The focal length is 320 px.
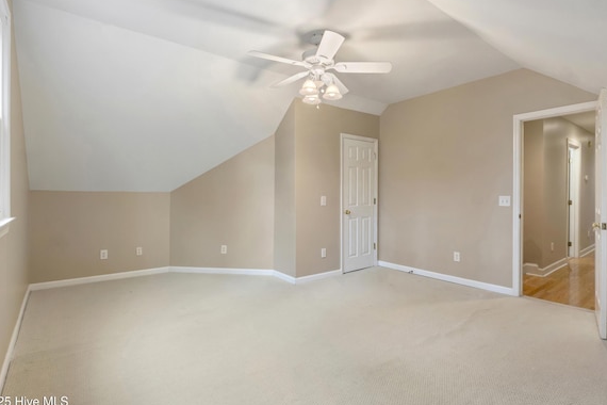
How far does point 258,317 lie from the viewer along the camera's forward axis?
9.99ft

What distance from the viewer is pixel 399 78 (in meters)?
3.73

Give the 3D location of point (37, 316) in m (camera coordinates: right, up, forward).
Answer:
(-2.46, -1.05, 3.11)

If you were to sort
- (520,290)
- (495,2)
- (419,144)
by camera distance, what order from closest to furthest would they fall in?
(495,2), (520,290), (419,144)

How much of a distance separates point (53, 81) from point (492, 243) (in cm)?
480

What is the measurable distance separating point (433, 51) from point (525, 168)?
2685 millimetres

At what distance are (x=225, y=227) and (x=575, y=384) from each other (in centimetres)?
395

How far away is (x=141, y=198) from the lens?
4535mm

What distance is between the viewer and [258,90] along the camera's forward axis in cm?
376

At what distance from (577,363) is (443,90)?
127 inches

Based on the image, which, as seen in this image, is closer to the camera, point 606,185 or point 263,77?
point 606,185

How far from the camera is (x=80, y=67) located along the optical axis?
290cm

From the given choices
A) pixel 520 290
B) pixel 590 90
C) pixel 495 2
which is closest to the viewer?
pixel 495 2

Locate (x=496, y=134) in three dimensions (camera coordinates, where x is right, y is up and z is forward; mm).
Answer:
(2246, 786, 3670)

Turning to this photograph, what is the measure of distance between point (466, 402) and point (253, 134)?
143 inches

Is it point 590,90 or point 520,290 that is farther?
point 520,290

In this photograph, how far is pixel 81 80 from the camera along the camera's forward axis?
2.99 metres

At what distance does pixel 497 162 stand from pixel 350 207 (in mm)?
1917

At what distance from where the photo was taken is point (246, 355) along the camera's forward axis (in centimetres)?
234

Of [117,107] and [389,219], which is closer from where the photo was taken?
[117,107]

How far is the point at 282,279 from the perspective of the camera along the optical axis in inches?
169

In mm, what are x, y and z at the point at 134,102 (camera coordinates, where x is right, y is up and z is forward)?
(-1720, 1020, 3334)

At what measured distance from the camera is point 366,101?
15.1ft
